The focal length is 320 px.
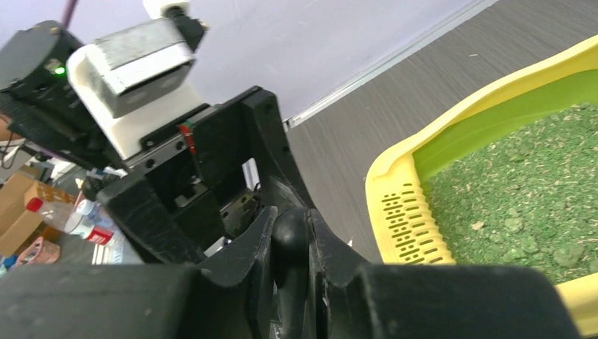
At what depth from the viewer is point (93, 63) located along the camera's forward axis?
13.6 cm

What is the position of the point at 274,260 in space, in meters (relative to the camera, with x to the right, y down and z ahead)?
(-0.008, 0.030, 0.105)

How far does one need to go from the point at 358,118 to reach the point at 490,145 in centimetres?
25.1

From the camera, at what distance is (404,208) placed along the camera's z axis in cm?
41.3

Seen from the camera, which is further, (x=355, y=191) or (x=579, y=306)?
(x=355, y=191)

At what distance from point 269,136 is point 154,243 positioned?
93 millimetres

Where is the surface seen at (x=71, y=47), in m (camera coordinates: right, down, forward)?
(-0.136, -0.072, 0.186)

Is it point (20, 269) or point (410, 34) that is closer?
point (20, 269)

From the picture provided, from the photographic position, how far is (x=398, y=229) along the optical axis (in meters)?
0.401

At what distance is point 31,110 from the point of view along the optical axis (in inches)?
7.45

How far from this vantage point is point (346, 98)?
0.697m

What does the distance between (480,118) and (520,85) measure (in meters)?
0.063

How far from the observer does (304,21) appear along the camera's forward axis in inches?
25.70

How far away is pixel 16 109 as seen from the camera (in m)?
0.188

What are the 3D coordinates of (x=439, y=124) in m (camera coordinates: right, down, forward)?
(0.183, -0.059, 0.414)

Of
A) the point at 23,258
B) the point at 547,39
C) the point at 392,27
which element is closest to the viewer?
the point at 547,39

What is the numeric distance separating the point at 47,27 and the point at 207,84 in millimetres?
530

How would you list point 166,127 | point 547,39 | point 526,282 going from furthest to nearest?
point 547,39 → point 166,127 → point 526,282

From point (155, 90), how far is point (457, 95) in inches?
21.46

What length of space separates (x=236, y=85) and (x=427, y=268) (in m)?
0.733

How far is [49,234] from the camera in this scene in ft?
9.391

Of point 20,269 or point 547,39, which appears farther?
point 547,39

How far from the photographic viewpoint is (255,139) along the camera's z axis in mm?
211
